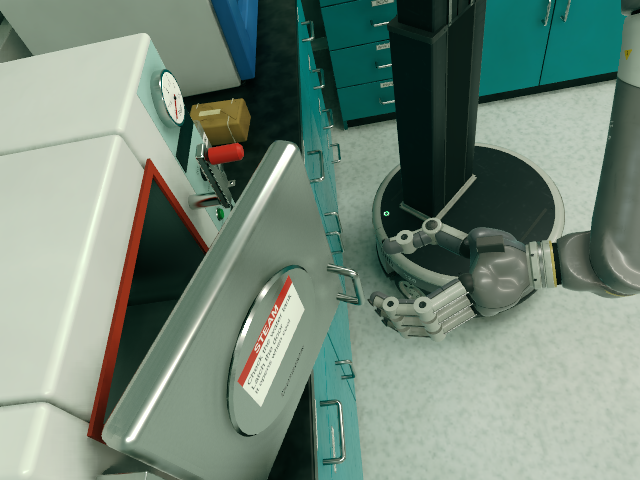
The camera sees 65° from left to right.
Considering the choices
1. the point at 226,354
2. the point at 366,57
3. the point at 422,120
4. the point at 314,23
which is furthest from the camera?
the point at 314,23

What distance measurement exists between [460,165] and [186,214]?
3.512 feet

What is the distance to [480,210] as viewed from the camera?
1588mm

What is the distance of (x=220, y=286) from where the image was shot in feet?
1.500

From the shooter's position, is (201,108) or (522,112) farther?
(522,112)

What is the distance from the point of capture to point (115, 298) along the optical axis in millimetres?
478

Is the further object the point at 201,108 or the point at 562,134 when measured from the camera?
the point at 562,134

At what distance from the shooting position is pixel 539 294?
166.7cm

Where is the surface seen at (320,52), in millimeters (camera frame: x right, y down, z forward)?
(3, -1010, 2693)

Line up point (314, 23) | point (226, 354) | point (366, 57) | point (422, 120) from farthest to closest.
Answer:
point (314, 23) > point (366, 57) > point (422, 120) > point (226, 354)

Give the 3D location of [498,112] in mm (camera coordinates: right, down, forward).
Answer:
(780, -557, 2186)

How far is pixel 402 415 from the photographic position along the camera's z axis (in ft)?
5.005

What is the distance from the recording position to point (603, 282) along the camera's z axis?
0.582m

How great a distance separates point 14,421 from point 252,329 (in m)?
0.218

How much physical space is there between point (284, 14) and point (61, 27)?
59.6cm

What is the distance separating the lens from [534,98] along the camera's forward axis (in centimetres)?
219.3

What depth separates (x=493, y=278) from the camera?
1.969 feet

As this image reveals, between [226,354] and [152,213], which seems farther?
[152,213]

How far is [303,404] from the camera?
0.766 m

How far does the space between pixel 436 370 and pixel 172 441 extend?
1.277 m

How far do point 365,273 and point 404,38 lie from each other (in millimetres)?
920

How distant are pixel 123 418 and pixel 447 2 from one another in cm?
101.6

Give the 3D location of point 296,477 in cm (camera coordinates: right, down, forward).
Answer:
(-3.3, 33.6, 70.8)
